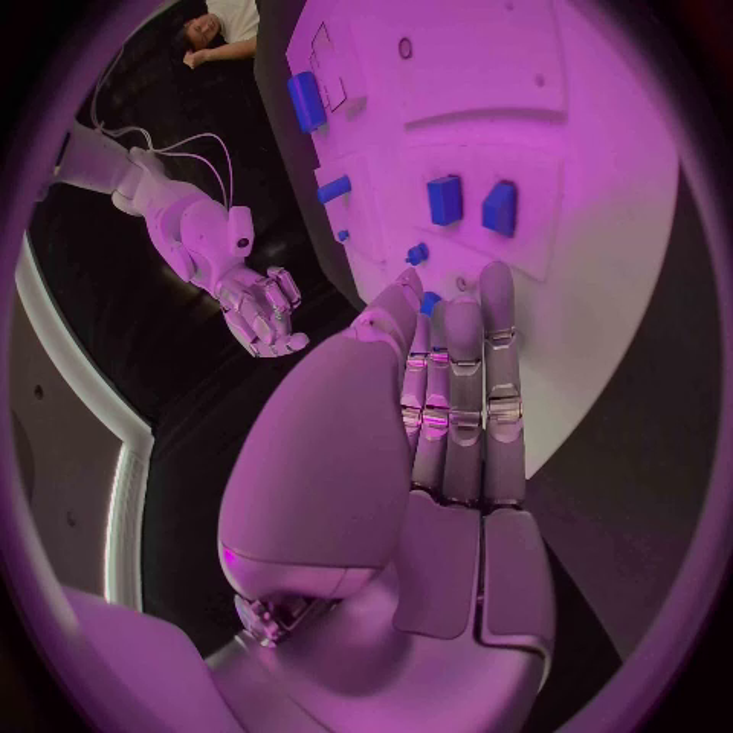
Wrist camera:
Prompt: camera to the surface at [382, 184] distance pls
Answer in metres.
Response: 0.173m

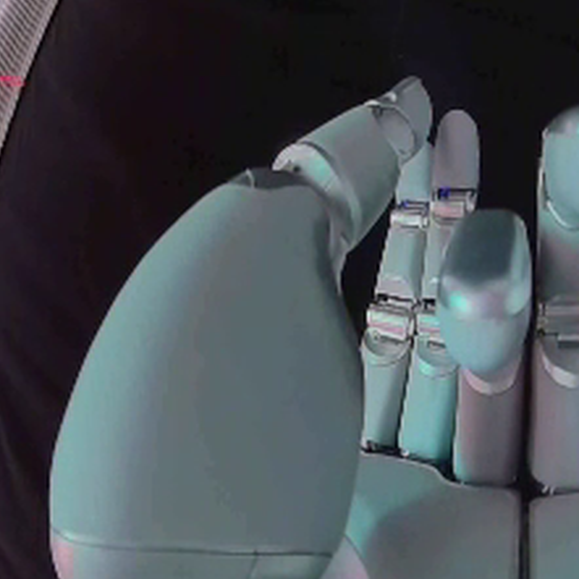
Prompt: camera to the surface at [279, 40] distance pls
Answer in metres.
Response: 0.679m

